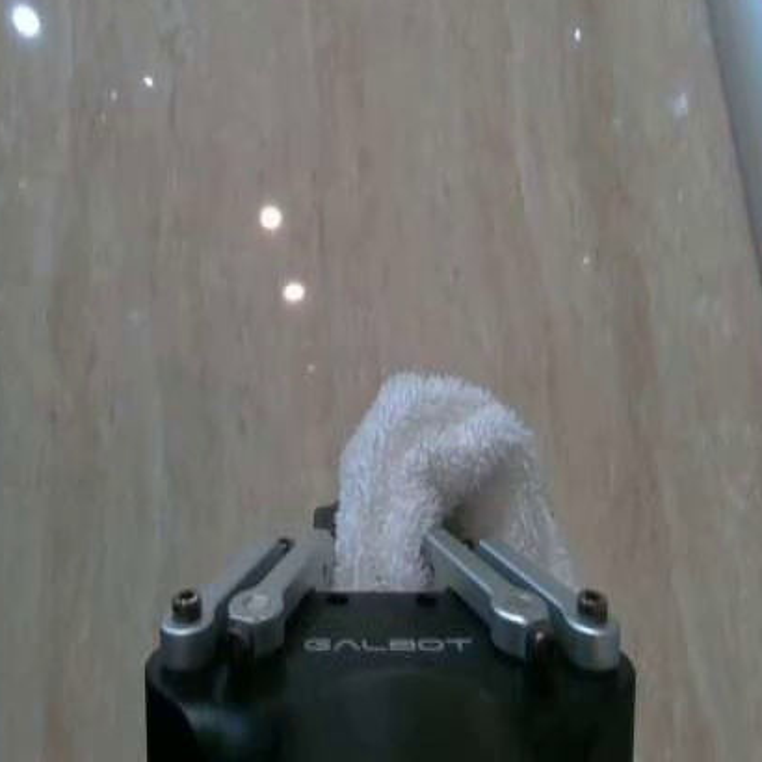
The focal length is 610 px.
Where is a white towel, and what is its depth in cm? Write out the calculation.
Location: (435, 454)
Opposite edges: (341, 482), (543, 482)
Size in the image = 543 - 341 = 202 px
Actual size ≈ 6.0 cm
Depth = focal length × actual size / size in the image = 610 × 6.0 / 202 = 18.1 cm
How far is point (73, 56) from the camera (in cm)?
38.1
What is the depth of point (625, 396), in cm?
32.0
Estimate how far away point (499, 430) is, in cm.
17.3
